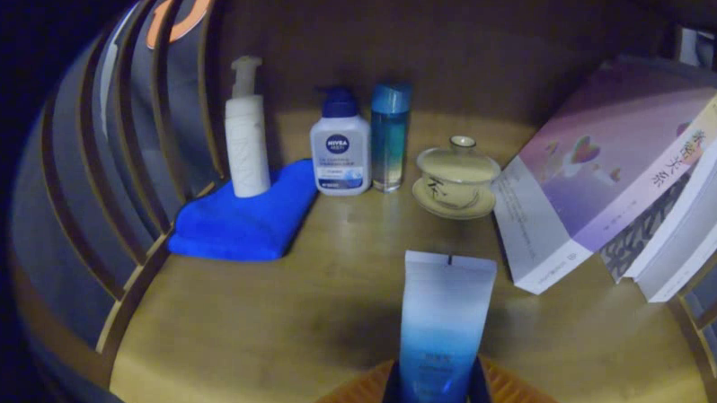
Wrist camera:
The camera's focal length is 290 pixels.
**Point (557,270) is how far from the camera? Roughly is fine.**
7 inches

**Can you measure point (557,270) to point (627,116)? Roughly is fine.**
6 inches

**Of the two, point (381,327) and point (431,54), which one is farther back?**
Point (431,54)

**At what distance from the camera does point (632,339) appear? Roughly is fine.**
5 inches

**What's the camera-distance offset of point (533,141) beyond point (486,355)? Roughly is fine.**
4 inches

